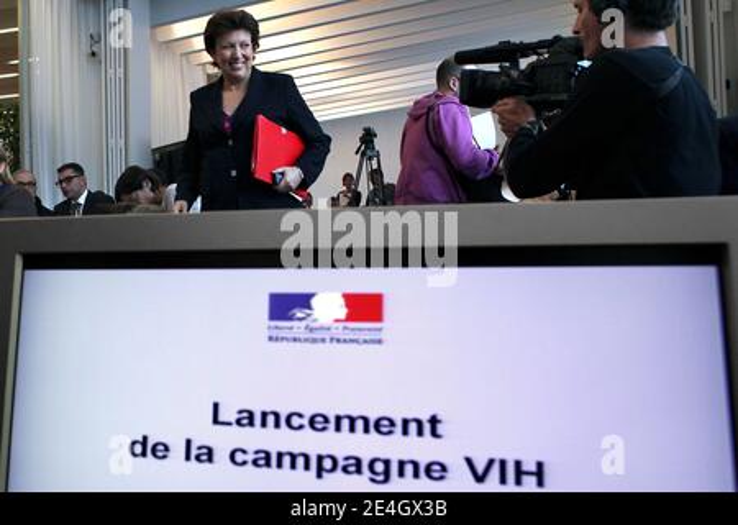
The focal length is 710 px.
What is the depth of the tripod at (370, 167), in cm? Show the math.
Opposite edges: (363, 129), (372, 205)
Physical size ~ 37.4 cm
Size in pixels = sqrt((372 - 363)**2 + (205 - 129)**2) = 77 px
Distance from the camera = focal length * physical size / size in pixels = 710 * 37.4 / 77 = 344.9 cm
